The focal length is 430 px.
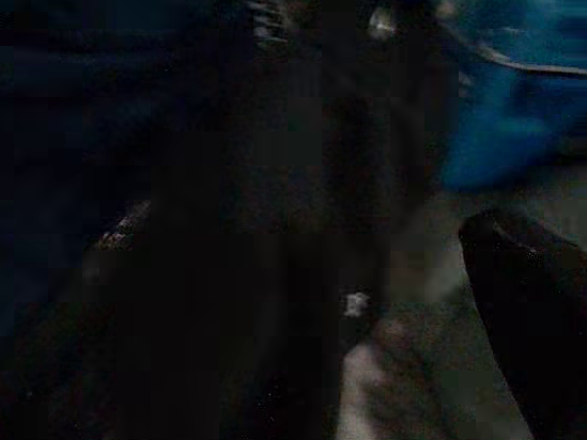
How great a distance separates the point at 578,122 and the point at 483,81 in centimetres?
10.6

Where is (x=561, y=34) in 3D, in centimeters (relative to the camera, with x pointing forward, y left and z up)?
(39.7, -24.6, 17.0)

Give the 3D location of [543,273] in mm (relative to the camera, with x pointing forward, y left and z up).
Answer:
(71, -41, -9)

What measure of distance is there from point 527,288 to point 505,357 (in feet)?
0.052

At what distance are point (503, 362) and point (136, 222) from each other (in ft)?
0.247

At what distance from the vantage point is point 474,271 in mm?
95

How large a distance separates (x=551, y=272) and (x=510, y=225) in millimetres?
16

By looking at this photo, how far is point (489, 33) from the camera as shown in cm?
46.2

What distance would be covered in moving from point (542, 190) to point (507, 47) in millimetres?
168

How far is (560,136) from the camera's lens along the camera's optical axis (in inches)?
18.70

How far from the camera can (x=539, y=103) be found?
0.448 metres

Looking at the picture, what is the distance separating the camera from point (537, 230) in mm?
81

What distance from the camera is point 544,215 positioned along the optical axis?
1.550 ft

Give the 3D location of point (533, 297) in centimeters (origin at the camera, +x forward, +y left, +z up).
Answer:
(7.5, -4.1, -1.3)

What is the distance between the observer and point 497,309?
8.6 centimetres

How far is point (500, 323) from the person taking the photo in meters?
0.085

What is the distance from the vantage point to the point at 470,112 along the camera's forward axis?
0.501m
